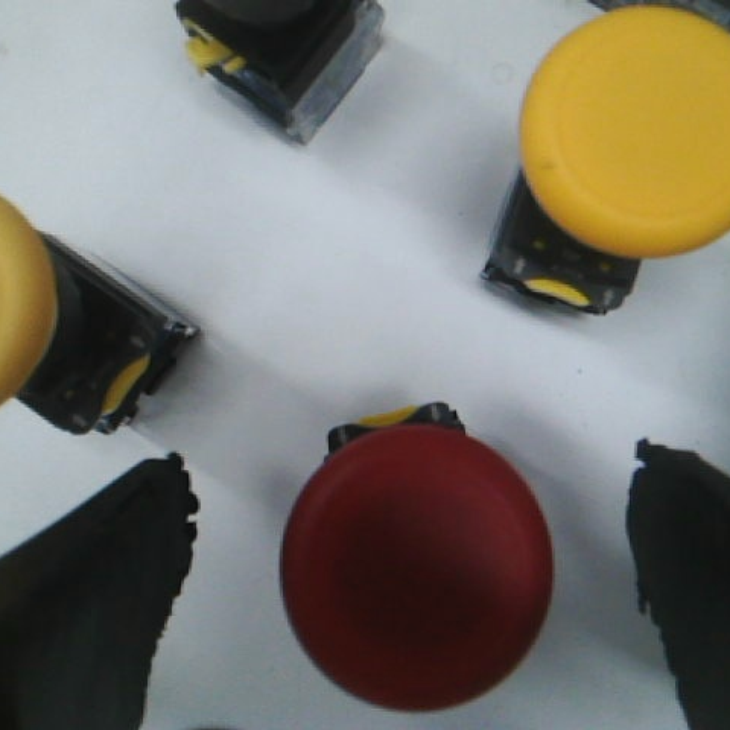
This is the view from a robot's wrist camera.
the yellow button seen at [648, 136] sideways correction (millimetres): 36 right
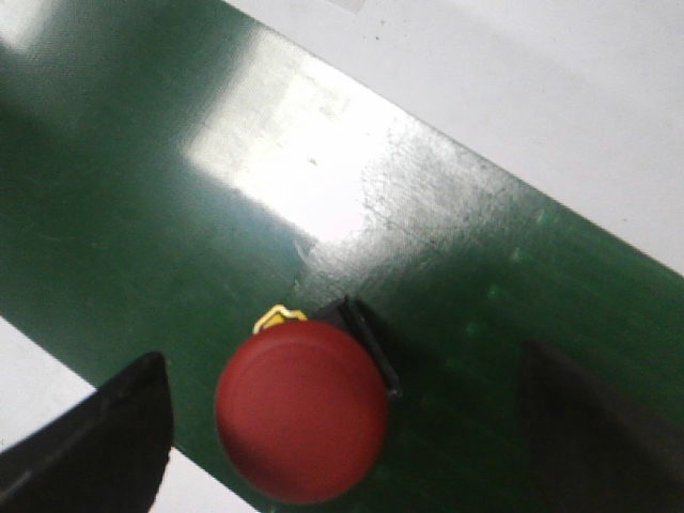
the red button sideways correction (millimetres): 9 left
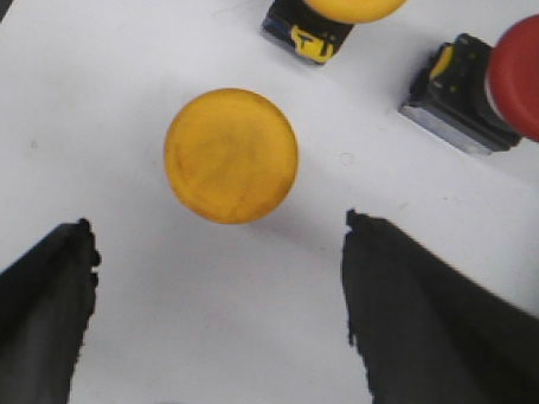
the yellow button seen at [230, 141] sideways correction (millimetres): 4 right
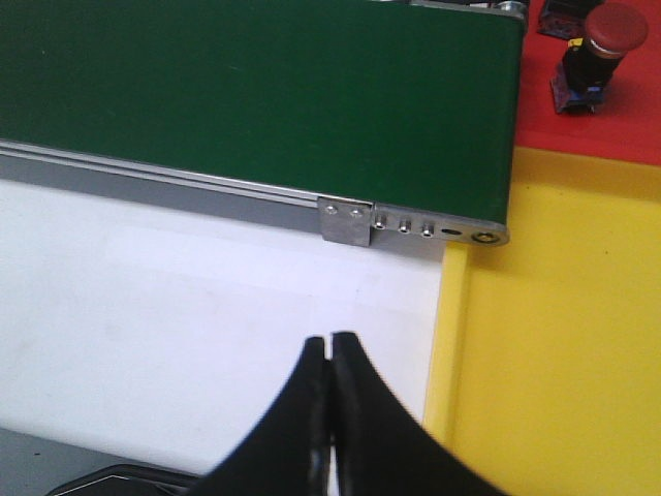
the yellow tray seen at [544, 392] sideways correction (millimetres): 131 right
